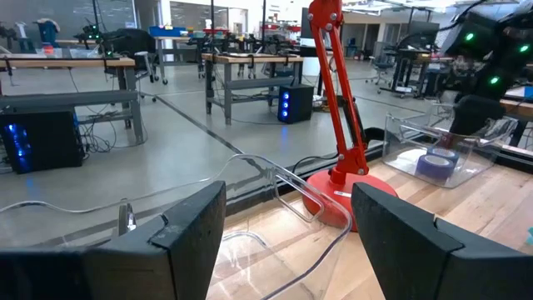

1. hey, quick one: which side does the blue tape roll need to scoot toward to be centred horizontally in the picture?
left
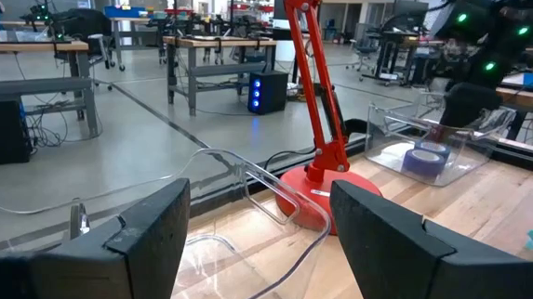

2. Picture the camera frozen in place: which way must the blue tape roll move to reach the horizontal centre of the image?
left
